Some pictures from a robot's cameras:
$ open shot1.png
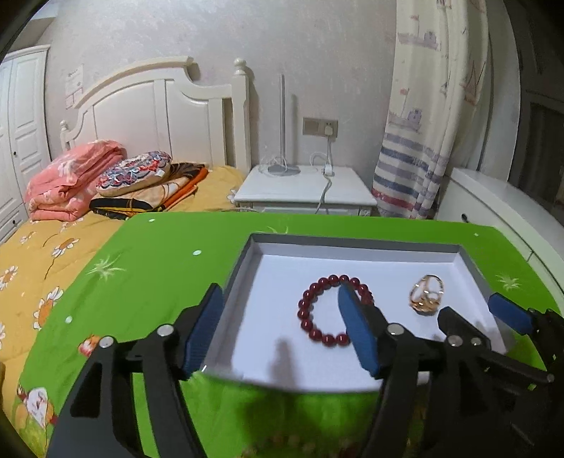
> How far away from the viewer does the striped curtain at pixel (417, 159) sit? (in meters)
Roughly 0.688m.
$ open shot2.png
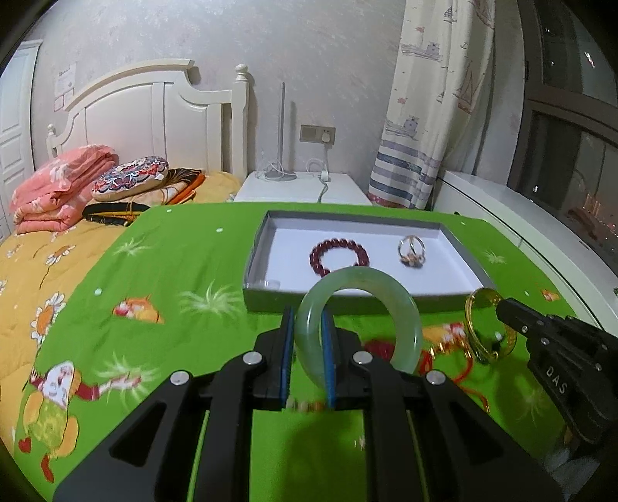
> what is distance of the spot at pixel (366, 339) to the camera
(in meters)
Roughly 0.203m.
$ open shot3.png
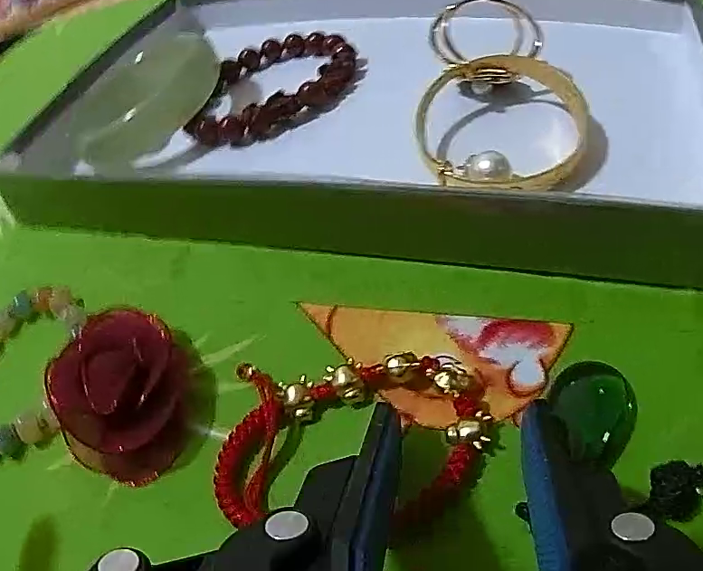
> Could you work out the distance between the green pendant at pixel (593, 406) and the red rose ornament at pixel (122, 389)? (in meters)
Roughly 0.115m.
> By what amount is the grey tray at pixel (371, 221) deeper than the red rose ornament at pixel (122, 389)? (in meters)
Roughly 0.021m.
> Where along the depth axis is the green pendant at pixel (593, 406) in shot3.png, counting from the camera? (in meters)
Roughly 0.120m.
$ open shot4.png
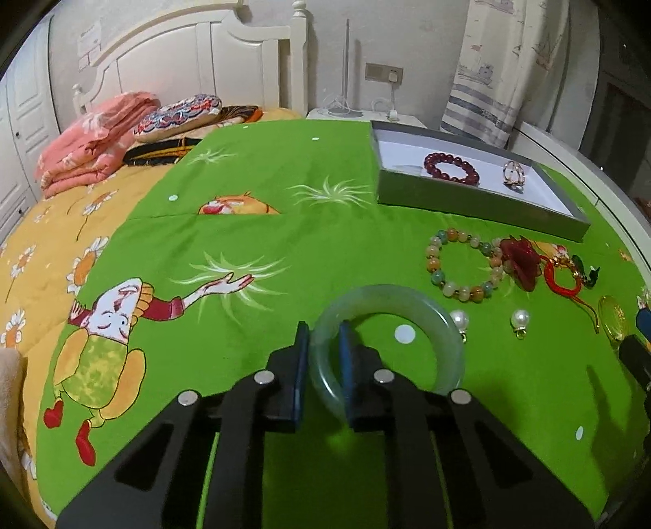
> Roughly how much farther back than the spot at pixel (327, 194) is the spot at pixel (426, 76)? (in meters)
Roughly 0.633m.
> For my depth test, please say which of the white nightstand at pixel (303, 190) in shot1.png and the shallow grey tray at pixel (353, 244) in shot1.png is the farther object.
The white nightstand.
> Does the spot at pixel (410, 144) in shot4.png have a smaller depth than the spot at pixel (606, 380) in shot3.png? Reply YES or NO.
NO.
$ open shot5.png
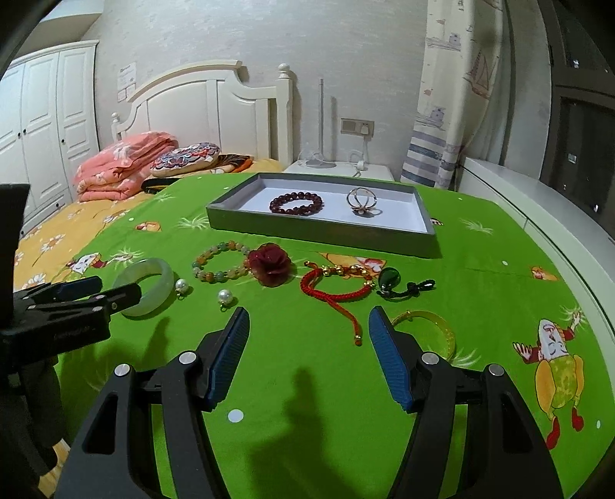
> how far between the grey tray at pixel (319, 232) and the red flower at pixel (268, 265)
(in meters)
Roughly 0.080m.
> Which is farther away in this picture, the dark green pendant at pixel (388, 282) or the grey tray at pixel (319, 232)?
The grey tray.
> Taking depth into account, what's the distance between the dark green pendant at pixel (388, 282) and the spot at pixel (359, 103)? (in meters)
Roughly 1.157m.
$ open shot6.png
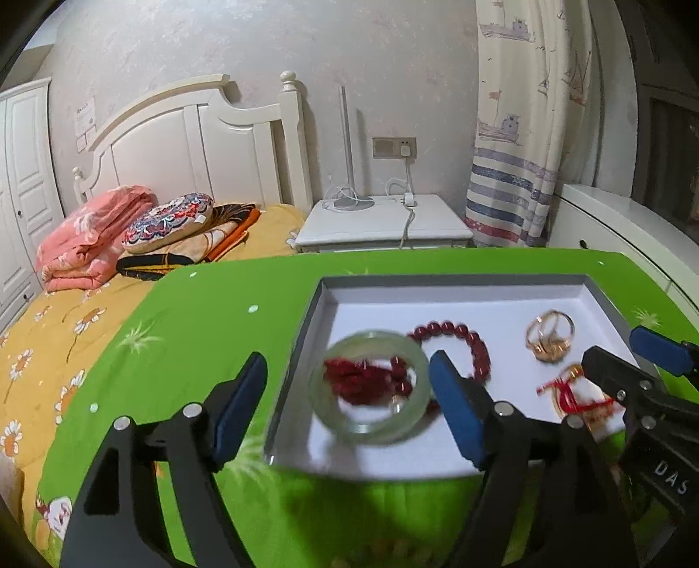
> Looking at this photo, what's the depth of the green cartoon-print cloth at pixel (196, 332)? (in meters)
Roughly 0.238m.
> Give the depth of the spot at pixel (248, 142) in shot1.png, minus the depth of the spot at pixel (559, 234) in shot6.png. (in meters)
0.490m.
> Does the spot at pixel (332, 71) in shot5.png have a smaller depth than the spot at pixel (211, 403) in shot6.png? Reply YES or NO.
NO.
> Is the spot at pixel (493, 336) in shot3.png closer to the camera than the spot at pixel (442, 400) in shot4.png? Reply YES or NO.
NO.
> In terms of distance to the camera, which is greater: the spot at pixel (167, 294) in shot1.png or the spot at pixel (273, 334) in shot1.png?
The spot at pixel (167, 294) in shot1.png.
